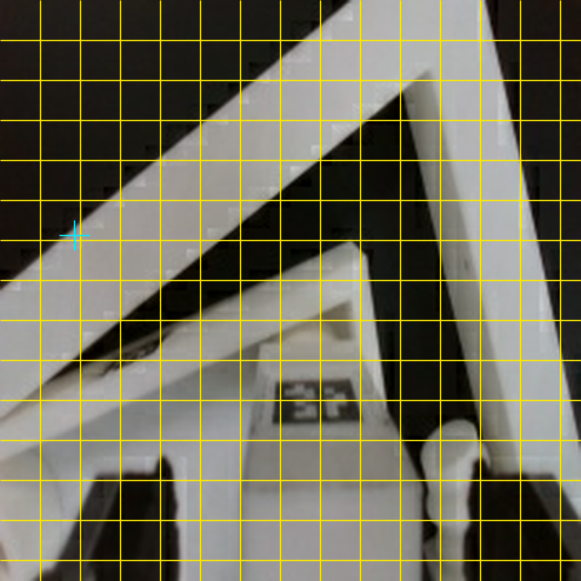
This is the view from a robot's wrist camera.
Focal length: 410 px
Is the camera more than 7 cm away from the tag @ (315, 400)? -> Yes
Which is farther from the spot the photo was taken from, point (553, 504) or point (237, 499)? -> point (237, 499)
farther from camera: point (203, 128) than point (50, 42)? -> No
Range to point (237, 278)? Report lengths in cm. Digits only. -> 15.7
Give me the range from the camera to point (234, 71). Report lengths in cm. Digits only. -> 15.1
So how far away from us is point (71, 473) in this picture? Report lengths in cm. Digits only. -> 15.9
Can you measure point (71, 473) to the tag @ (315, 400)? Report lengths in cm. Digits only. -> 11.4
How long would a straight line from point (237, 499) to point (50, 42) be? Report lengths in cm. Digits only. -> 11.8
